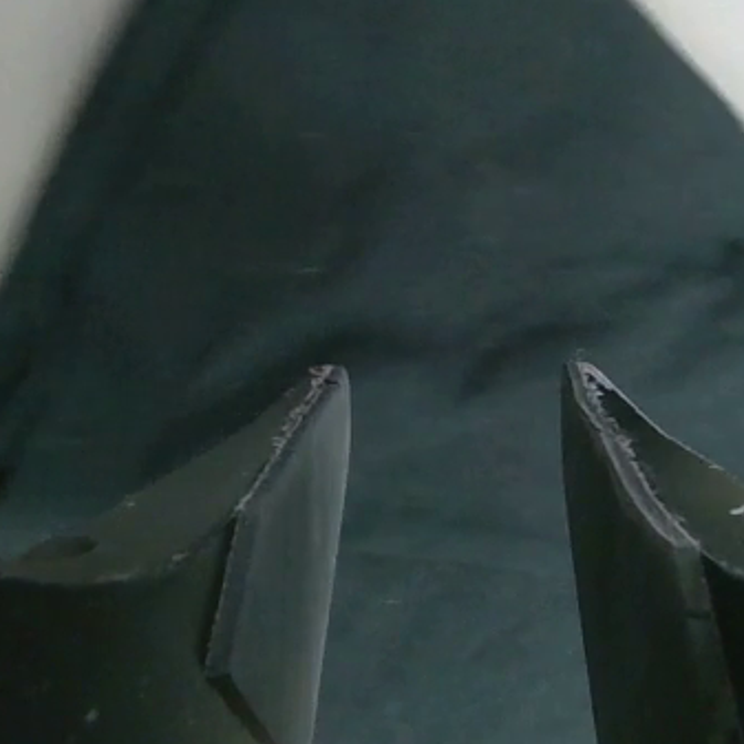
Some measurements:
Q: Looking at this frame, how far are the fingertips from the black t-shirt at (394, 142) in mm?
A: I estimate 55 mm.
